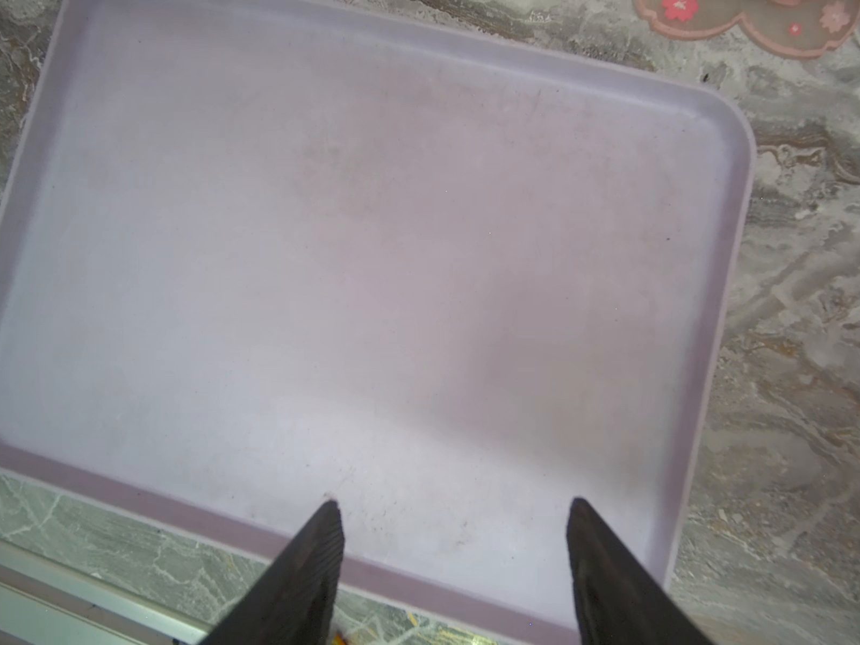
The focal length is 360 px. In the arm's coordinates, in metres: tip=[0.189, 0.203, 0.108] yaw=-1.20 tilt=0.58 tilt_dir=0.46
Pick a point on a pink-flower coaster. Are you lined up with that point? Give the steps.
Pink-flower coaster: at (798, 28)
Where the gripper would land: (461, 443)
Error right in the image ≈ 0.179 m
Error up in the image ≈ 0.206 m
Image right, in the arm's axes = (cos(yaw), sin(yaw)) = (cos(-1.20), sin(-1.20)) = (0.362, -0.932)
Image up, in the arm's axes = (-sin(yaw), cos(yaw)) = (0.932, 0.362)
Move = error right × image right + error up × image up = 0.179 × (0.362, -0.932) + 0.206 × (0.932, 0.362) = (0.257, -0.092) m
New position = tip + move = (0.189, 0.203) + (0.257, -0.092) = (0.446, 0.111) m
Length of the move = √(0.257² + (-0.092)²) = 0.273 m
Lined up (within 0.02 m)? 0.273 ≥ 0.02, so no
